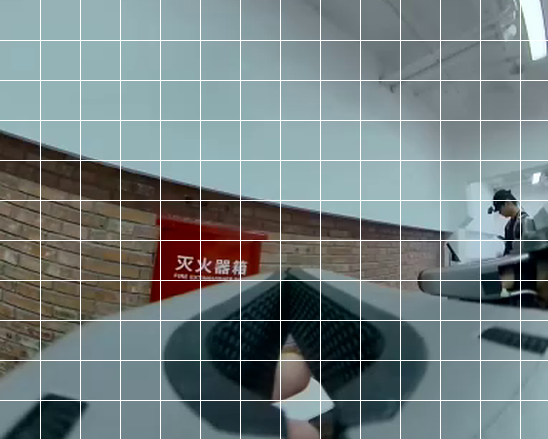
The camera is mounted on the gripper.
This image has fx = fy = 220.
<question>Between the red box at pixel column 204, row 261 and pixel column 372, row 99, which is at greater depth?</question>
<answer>pixel column 372, row 99</answer>
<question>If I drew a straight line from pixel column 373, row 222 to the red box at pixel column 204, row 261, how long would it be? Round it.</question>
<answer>5 feet</answer>
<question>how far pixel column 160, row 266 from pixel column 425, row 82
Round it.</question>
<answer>10 feet</answer>
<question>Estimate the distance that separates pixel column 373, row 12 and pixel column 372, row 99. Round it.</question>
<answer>3 feet</answer>
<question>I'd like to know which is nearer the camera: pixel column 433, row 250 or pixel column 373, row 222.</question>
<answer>pixel column 373, row 222</answer>
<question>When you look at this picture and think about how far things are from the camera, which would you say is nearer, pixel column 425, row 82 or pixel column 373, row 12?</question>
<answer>pixel column 373, row 12</answer>
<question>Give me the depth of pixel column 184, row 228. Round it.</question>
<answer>2 feet</answer>
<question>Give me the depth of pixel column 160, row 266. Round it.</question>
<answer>2 feet</answer>
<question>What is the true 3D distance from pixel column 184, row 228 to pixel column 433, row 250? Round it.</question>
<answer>9 feet</answer>
